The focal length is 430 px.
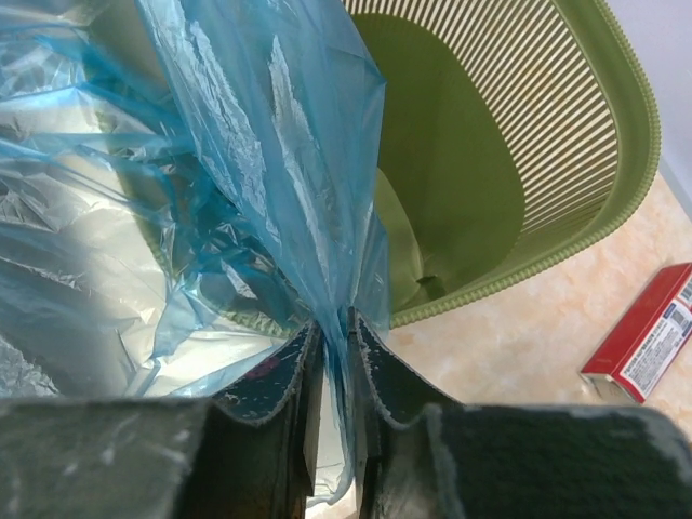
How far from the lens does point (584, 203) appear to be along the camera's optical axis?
0.747ft

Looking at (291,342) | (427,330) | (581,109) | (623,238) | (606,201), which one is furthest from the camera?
(623,238)

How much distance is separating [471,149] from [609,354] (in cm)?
29.1

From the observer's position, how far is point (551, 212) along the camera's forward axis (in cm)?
26.1

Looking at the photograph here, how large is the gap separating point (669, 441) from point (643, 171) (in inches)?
8.19

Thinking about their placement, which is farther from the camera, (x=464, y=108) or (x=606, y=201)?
(x=464, y=108)

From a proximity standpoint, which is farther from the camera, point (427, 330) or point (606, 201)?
point (427, 330)

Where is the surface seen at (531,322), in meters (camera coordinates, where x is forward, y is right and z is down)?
(0.486, 0.214, 0.069)

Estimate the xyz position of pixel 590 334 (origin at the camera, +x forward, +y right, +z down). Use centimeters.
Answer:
(49.1, 28.6, 8.4)

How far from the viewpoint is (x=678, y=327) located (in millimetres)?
456

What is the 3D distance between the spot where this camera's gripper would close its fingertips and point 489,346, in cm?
36.9

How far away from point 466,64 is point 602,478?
1.104 feet

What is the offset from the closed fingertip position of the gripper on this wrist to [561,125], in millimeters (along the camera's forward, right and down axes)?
(107, 135, -104)

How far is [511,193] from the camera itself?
310 millimetres

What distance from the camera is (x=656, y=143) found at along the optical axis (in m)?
0.20

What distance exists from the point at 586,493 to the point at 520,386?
0.48 m

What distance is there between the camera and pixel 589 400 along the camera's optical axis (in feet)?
1.54

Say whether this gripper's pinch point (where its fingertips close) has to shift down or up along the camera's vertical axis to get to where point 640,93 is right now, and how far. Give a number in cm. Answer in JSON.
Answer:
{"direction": "up", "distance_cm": 10.5}

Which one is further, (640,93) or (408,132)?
(408,132)

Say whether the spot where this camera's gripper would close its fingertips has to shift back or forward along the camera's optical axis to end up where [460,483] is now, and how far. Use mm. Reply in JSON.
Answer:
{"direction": "back", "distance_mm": 115}

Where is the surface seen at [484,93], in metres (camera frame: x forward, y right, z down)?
(0.311, 0.103, -0.125)

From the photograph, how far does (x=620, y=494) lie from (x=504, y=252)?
0.29 m

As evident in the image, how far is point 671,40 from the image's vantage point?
53.5 cm

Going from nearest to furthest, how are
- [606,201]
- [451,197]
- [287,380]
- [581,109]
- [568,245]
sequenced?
[287,380] → [568,245] → [606,201] → [581,109] → [451,197]

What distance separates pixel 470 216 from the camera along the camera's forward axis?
0.37 metres

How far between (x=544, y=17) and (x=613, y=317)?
386mm

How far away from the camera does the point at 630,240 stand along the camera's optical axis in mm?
534
